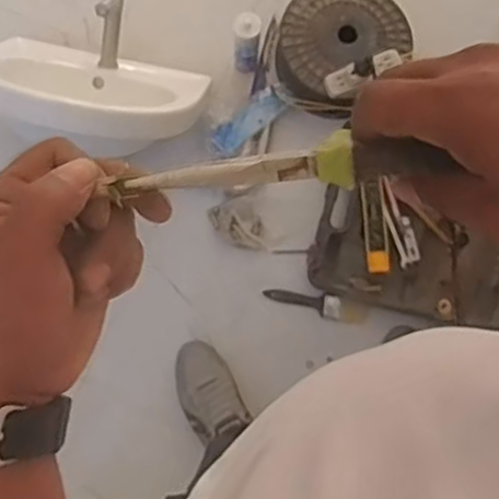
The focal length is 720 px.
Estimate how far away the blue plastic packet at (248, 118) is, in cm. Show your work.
Edge pixels: (213, 155), (277, 92)
Real size ≈ 17.5 cm
Apparent size = √((277 - 213)² + (155 - 92)²) = 90 px
Distance = focal length × real size / apparent size = 720 × 17.5 / 90 = 140.0 cm
